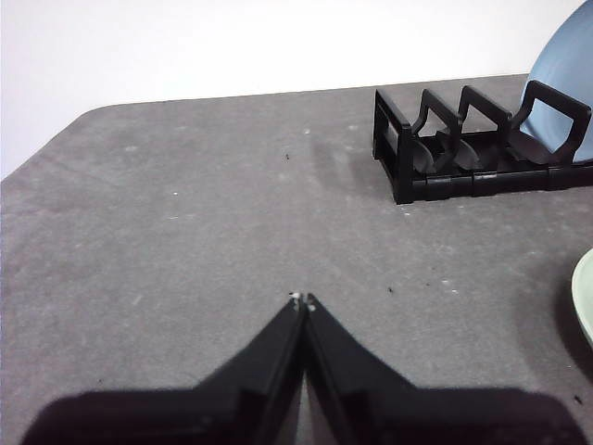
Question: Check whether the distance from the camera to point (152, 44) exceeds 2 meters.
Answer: no

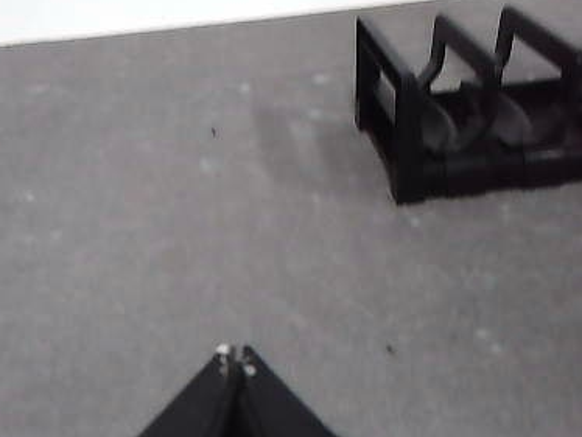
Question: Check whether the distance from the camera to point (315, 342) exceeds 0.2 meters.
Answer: yes

